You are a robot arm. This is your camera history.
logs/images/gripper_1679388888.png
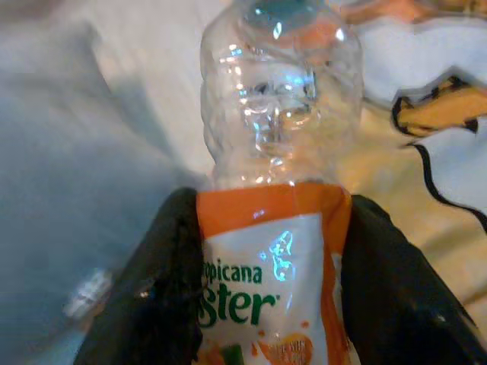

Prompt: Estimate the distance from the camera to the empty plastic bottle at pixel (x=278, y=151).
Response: about 82 millimetres

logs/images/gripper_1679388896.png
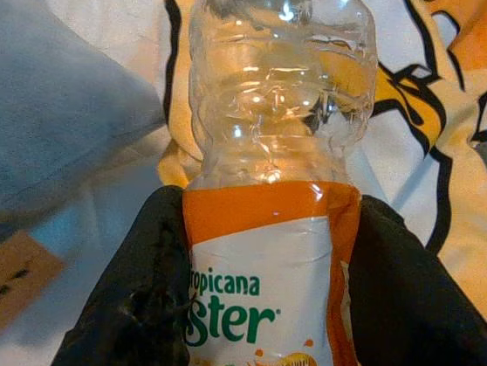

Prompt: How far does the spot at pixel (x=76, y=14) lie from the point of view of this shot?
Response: about 305 millimetres

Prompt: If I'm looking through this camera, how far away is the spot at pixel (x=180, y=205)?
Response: about 83 millimetres

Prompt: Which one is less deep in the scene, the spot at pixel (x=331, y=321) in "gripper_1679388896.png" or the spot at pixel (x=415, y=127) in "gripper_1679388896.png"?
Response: the spot at pixel (x=331, y=321) in "gripper_1679388896.png"

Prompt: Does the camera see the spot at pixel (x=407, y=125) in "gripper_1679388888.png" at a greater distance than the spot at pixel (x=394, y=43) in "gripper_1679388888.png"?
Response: nope

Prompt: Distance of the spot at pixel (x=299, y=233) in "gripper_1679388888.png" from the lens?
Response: about 71 millimetres

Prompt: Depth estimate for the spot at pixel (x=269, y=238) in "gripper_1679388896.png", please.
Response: about 71 millimetres

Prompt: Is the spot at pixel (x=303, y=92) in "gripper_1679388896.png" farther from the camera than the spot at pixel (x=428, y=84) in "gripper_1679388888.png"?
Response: nope

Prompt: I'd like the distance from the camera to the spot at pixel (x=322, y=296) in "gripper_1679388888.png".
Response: about 73 millimetres

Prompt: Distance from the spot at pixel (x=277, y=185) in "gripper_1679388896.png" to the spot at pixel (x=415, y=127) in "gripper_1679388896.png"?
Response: about 142 millimetres

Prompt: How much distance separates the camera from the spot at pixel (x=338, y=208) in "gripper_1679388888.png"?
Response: about 78 millimetres

